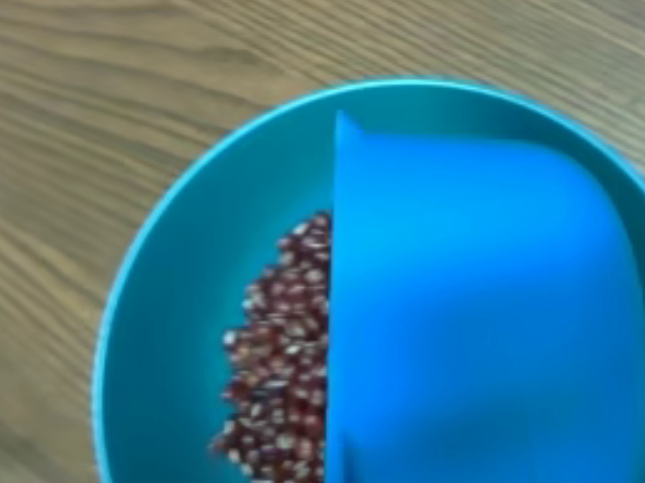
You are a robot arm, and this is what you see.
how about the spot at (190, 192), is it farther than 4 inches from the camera Yes
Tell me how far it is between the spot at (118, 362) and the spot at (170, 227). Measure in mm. ~41 millimeters
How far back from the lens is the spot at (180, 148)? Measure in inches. ~13.9 inches
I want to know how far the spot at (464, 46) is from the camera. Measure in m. ~0.329 meters
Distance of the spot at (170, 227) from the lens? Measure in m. ~0.238 meters
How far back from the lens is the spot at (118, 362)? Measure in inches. ~9.2 inches
